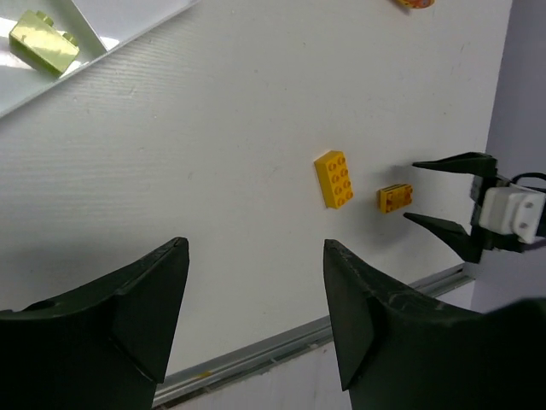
- If this image were projected onto a thin translucent screen, which side of the lime green lego @ (x=54, y=50) would the orange lego @ (x=333, y=171) seem to be on, left or right, to someone standing behind the screen? Return JSON.
- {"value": "left"}
- Would the lime green lego @ (x=54, y=50) have to move rightward in the picture to reach its centre? Return JSON.
- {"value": "yes"}
- With a gradient filter shading the upper part of the frame, which of the orange lego @ (x=333, y=171) or the lime green lego @ (x=54, y=50) receives heavier shading? Return JSON.
- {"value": "the lime green lego"}
- Does `assert z(the lime green lego @ (x=54, y=50)) >= z(the orange lego @ (x=333, y=171))` pass, with z the distance along the camera's optical axis? Return JSON.
- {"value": "no"}
- Imagine walking toward the camera from a point far beyond both objects along its line of sight. Which would you reach first, the lime green lego @ (x=54, y=50) or the orange lego @ (x=333, y=171)? Return JSON.
- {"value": "the orange lego"}
